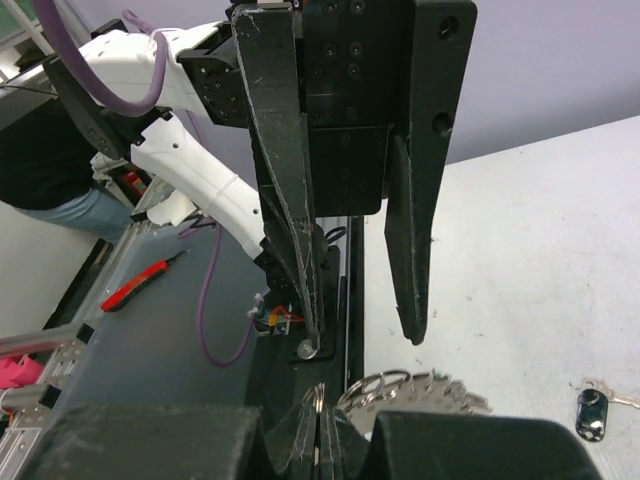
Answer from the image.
Would pixel x=177, y=230 be farther from the viewpoint than pixel x=514, y=50?
1. No
2. Yes
Answer: 2
Depth comparison between pixel x=67, y=408 and pixel x=355, y=31: which is farther?
1. pixel x=67, y=408
2. pixel x=355, y=31
Answer: 1
Let me know whether pixel x=624, y=334 is farther from the camera than 20 cm.
1. Yes
2. No
Answer: 1
